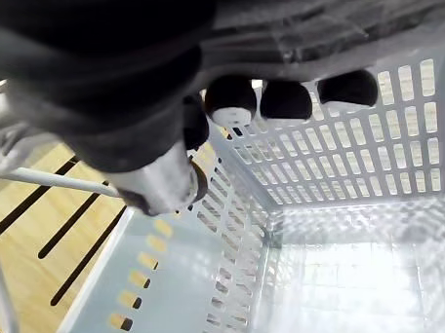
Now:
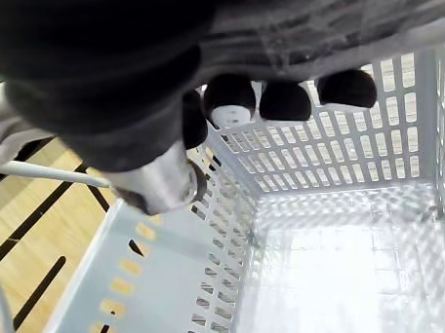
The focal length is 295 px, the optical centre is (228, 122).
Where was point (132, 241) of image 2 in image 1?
hidden
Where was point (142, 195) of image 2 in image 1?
on the gripper
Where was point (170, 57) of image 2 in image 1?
on the gripper
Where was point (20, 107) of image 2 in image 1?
on the gripper
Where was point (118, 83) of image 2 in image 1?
on the gripper
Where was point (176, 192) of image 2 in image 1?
on the gripper
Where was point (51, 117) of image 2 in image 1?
on the gripper
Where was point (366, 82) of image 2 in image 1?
on the gripper
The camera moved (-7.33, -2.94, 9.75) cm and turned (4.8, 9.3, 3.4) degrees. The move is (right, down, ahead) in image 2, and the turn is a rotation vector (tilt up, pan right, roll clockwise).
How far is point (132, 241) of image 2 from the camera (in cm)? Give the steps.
Match in image 1: hidden, so can't triangulate
Depth ≈ 24.3 cm
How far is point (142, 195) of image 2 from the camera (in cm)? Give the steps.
Match in image 1: it moves with the camera, so can't triangulate
Depth ≈ 8.2 cm
